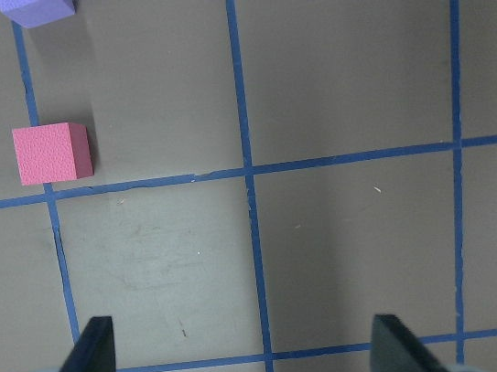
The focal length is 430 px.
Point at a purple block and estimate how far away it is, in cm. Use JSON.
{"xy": [48, 14], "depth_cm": 45.4}
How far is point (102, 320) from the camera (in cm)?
14.0
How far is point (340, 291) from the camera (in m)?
0.53
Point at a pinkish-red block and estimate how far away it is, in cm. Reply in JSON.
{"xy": [52, 153], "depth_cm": 44.3}
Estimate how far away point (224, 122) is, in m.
0.49
